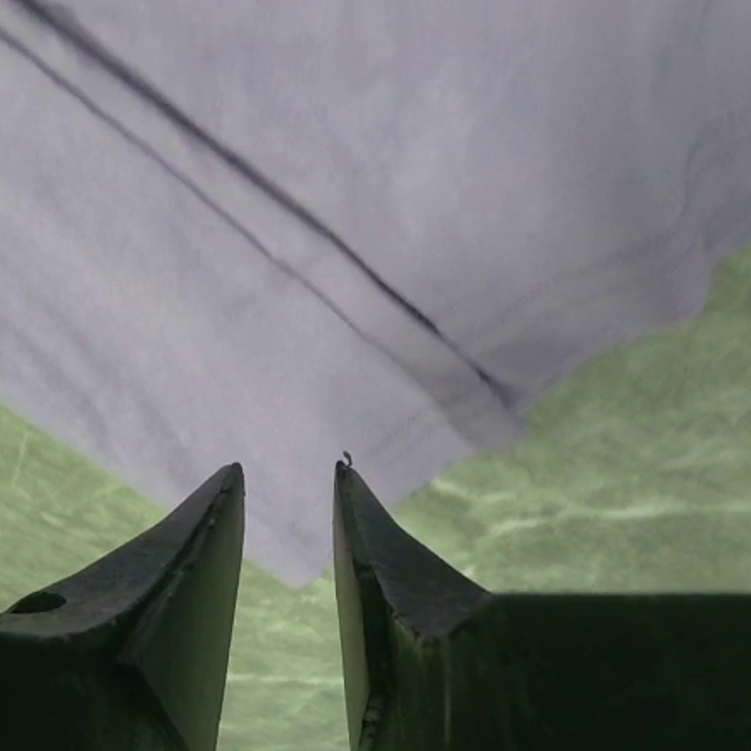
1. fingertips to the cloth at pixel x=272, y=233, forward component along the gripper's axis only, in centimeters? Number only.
6.5
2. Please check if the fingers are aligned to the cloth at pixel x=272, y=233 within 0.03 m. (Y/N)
Y
